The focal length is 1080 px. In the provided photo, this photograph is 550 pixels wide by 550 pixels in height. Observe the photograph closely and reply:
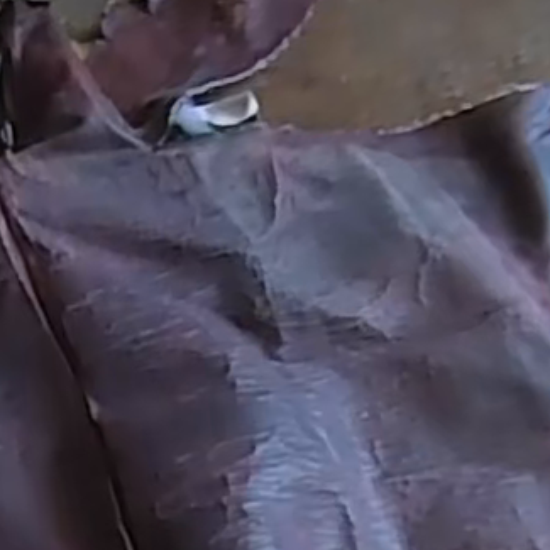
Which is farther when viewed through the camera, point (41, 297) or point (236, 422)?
point (41, 297)

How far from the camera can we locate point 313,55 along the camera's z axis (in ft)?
2.702

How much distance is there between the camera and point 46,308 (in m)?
0.634

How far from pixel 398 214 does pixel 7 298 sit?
25.3cm

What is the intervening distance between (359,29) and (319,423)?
0.357 metres

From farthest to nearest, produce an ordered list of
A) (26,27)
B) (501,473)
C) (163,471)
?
(26,27) → (501,473) → (163,471)

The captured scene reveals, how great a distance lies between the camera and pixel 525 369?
0.654 m

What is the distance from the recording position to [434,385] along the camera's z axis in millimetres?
655

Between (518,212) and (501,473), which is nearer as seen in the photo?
(501,473)

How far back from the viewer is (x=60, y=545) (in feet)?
1.869

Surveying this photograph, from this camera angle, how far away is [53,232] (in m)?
0.661

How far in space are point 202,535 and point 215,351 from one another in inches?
4.53

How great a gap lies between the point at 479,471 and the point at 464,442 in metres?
0.019

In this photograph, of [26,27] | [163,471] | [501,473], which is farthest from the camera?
[26,27]

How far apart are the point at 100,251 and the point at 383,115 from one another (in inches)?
10.21

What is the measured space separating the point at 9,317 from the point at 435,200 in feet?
0.957

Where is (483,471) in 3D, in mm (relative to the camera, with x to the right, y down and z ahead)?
(117, 111, 630)

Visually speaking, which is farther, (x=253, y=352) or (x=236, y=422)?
(x=253, y=352)

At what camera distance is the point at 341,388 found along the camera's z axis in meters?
0.649

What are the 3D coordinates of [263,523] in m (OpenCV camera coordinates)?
(-0.006, 0.125, 0.545)

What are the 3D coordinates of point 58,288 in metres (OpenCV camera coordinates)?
(-0.130, 0.008, 0.636)

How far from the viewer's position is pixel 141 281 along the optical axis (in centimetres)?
66.0

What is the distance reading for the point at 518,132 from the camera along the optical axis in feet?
2.505
